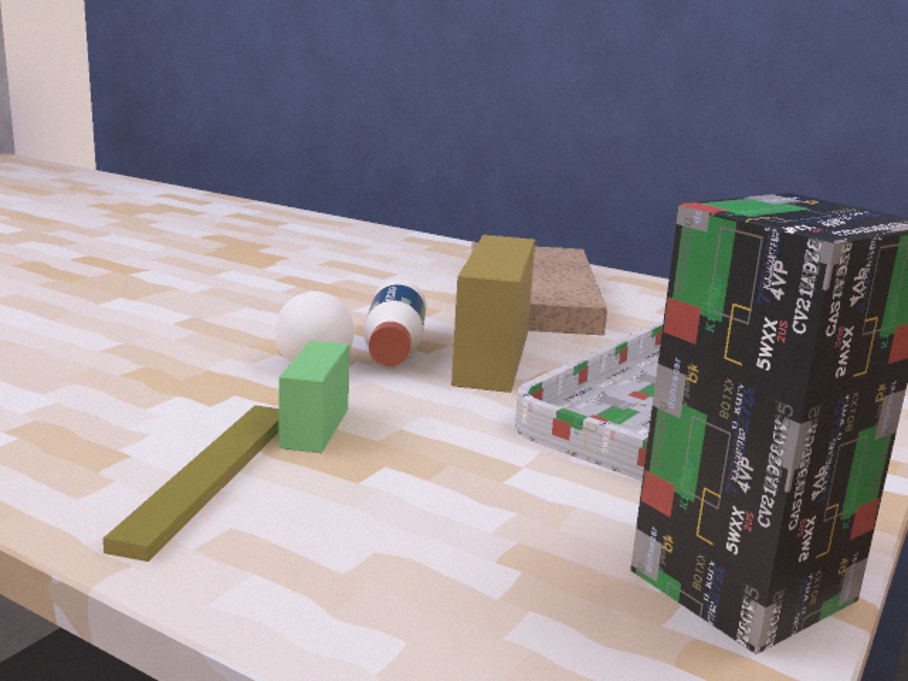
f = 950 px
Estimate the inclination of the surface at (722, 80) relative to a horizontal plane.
90°.

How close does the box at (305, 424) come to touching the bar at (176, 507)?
0.6 centimeters.

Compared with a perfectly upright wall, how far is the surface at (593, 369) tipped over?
1°.

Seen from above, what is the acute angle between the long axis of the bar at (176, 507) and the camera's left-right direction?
77°.

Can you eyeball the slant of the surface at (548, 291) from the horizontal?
0°.

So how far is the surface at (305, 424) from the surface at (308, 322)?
11.8 centimeters.

